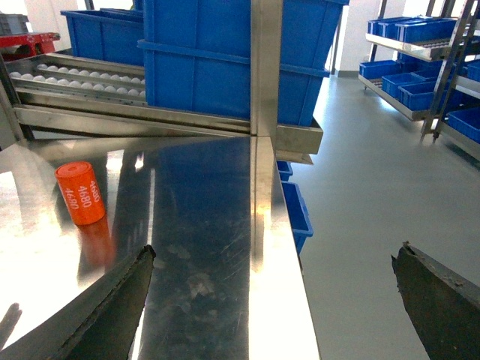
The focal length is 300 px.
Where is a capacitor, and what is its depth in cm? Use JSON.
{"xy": [81, 194], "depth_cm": 41.9}
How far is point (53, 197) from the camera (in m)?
0.51
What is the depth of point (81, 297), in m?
0.08
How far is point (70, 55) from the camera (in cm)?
120.2
